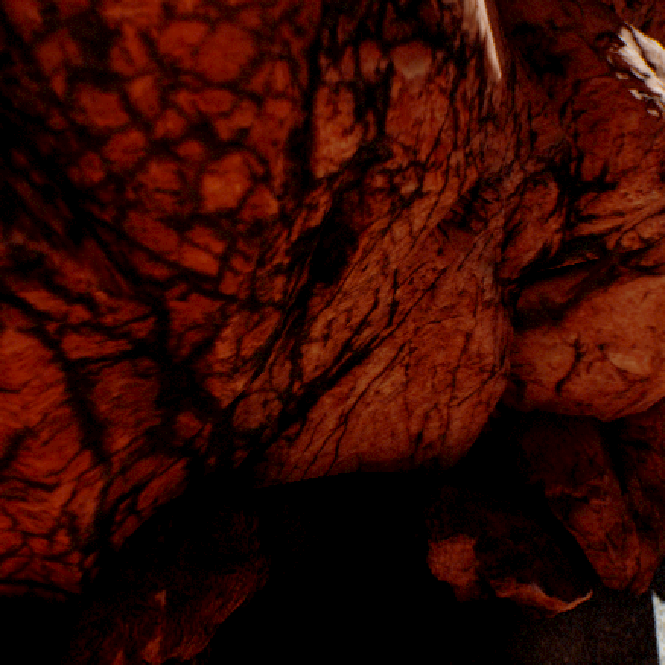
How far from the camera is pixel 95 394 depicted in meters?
6.34

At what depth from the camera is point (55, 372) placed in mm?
5695

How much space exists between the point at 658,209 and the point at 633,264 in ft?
9.11

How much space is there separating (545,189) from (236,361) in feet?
36.7

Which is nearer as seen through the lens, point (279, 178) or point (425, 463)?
point (279, 178)

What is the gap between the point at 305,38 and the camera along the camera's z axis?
15.6 feet

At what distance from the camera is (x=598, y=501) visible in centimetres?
1836

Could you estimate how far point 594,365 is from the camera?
19.5 meters

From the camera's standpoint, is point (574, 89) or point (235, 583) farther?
point (574, 89)

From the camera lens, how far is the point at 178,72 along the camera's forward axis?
182 inches

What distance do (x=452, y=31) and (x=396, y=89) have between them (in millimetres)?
1382

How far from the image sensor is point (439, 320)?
39.4ft

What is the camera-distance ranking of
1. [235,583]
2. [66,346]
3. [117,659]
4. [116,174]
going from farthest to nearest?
[235,583] → [117,659] → [66,346] → [116,174]

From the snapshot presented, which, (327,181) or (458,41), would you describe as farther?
(458,41)

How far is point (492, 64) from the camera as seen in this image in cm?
766

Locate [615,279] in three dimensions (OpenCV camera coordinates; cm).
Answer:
(1040, -201, 1767)

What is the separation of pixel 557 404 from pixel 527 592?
32.1 feet

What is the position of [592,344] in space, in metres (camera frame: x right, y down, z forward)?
(10.16, 0.41, 19.01)

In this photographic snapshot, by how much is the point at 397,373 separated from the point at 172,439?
20.5 feet

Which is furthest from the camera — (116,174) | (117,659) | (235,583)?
(235,583)

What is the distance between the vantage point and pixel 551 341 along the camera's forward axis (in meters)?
19.0

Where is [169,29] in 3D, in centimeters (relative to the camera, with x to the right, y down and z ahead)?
(-156, -290, 443)

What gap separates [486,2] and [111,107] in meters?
6.95
